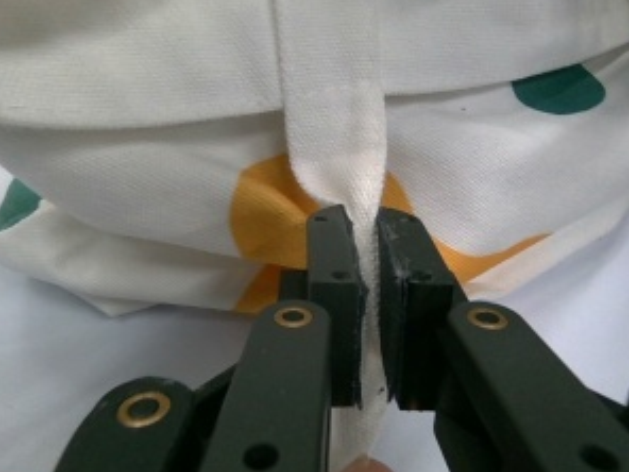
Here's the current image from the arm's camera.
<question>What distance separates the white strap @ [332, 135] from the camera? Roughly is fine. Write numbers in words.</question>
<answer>Ten centimetres</answer>
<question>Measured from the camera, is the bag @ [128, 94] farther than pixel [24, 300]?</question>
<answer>No</answer>
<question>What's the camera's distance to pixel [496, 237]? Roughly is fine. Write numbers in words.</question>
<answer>Fourteen centimetres</answer>
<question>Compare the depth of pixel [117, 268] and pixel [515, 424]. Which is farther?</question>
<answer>Pixel [117, 268]</answer>
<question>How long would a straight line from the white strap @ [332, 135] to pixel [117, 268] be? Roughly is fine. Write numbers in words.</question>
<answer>Six centimetres</answer>
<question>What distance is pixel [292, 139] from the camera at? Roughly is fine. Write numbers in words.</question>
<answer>Ten centimetres</answer>
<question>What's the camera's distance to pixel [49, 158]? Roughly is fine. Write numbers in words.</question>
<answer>Nine centimetres</answer>
